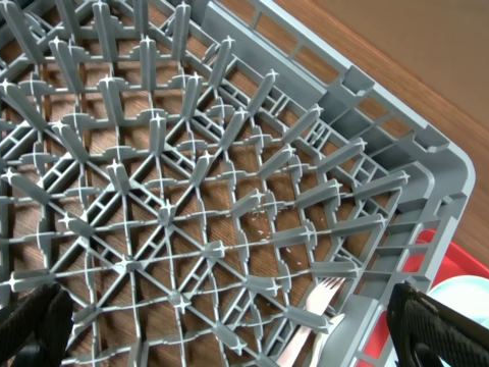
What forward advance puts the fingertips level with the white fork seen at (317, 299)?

Approx. 17.5 cm.

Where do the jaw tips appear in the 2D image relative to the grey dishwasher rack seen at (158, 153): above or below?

Below.

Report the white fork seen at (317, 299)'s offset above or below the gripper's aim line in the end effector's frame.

Down 17.6 cm.

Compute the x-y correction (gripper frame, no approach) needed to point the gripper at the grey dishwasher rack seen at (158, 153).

Left 7.2 cm / down 4.7 cm.

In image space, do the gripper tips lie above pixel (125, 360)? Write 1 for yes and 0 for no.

1.

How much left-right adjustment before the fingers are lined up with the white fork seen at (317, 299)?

Right 8.8 cm.

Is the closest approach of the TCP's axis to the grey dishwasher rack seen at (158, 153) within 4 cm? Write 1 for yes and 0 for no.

0

